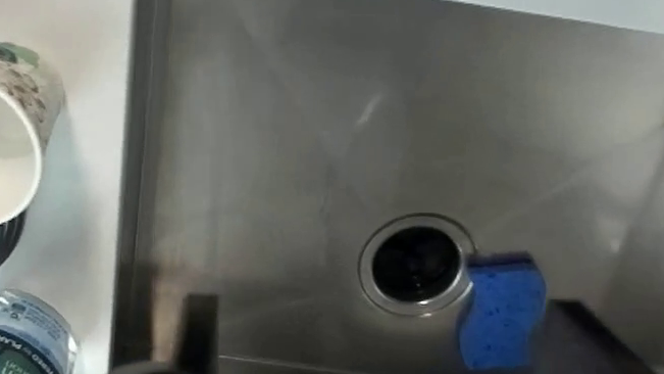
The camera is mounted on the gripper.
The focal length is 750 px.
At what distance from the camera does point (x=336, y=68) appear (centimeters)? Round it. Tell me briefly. Along the camera's viewing axis, point (x=336, y=68) is 69 centimeters out.
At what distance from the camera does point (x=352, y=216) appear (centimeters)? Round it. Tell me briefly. Along the camera's viewing axis, point (x=352, y=216) is 76 centimeters out.
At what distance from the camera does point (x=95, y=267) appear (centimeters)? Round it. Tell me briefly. Along the camera's viewing axis, point (x=95, y=267) is 54 centimeters out.
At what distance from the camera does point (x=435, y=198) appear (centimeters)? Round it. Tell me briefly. Along the camera's viewing axis, point (x=435, y=198) is 76 centimeters out.
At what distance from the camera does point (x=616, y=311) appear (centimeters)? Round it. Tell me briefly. Along the camera's viewing axis, point (x=616, y=311) is 83 centimeters out.
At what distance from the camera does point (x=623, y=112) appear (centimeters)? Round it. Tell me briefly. Along the camera's viewing axis, point (x=623, y=112) is 74 centimeters out.
